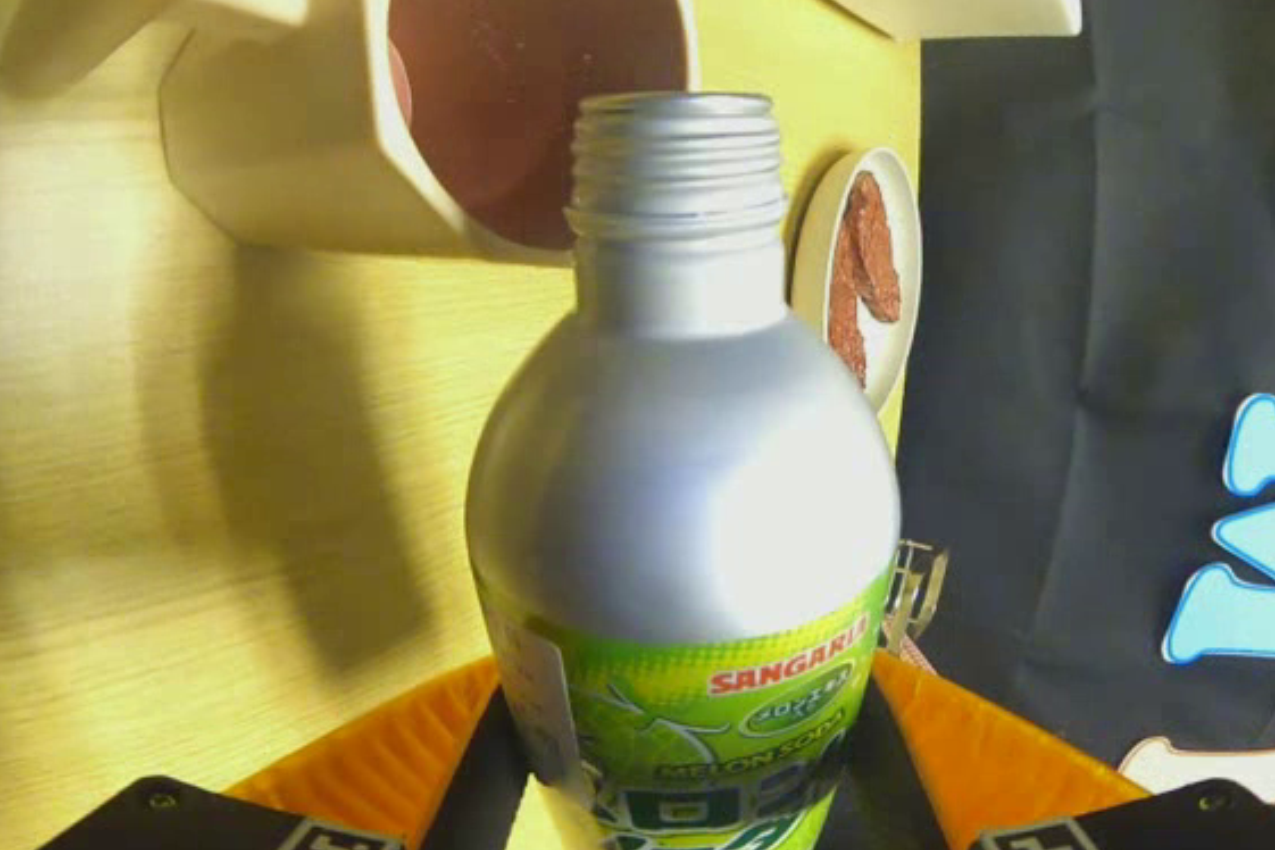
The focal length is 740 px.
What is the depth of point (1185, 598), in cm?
58.3
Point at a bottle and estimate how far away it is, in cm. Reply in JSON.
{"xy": [685, 505], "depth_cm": 8.2}
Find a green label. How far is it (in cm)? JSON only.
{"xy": [685, 732], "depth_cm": 9.1}
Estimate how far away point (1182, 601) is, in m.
0.584
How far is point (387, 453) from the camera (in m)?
0.214
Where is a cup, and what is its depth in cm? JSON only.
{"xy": [462, 73], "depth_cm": 16.8}
